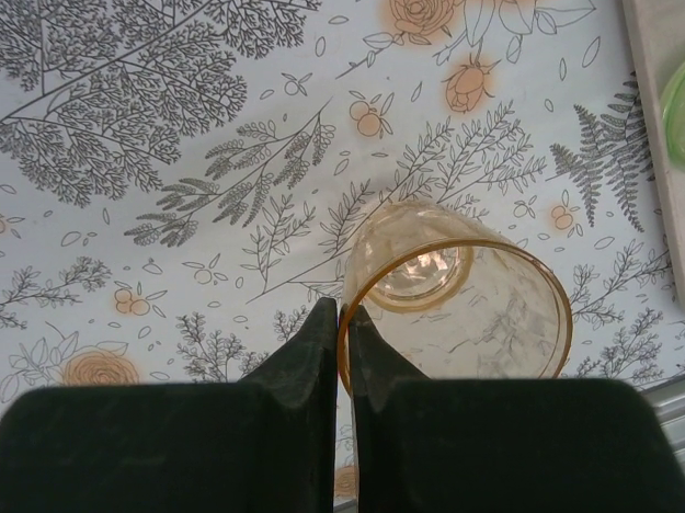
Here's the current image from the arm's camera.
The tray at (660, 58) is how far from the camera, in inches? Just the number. 7.3
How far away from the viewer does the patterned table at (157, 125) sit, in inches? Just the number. 7.2
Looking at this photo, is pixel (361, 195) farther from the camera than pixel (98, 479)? Yes.
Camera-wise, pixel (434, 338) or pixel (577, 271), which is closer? pixel (434, 338)
